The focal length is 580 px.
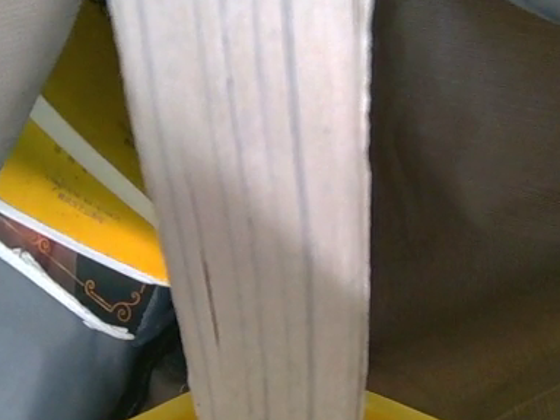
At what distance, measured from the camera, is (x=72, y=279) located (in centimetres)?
26.0

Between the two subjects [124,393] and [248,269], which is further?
[124,393]

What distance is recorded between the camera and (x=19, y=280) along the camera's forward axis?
0.25m

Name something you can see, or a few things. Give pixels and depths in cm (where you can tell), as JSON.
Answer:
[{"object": "thick book", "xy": [248, 191], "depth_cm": 4.5}, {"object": "yellow-covered booklet", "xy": [79, 169]}]

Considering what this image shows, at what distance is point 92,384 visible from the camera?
285mm

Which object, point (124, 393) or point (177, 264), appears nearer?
point (177, 264)

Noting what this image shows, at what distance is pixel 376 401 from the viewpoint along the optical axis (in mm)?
84

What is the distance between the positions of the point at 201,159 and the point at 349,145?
11 millimetres

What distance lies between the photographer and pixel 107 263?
0.27 metres

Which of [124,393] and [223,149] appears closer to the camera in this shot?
[223,149]

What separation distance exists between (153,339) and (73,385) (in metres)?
0.05

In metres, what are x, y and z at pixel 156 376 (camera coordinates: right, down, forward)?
(-0.067, 0.091, 0.311)

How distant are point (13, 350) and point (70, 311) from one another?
1.30 inches

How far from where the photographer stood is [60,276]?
254 millimetres

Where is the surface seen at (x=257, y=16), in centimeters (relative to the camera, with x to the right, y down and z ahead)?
(-0.2, -1.4, 4.1)

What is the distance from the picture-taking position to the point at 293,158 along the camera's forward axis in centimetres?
4.4

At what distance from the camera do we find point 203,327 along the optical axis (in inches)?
1.95
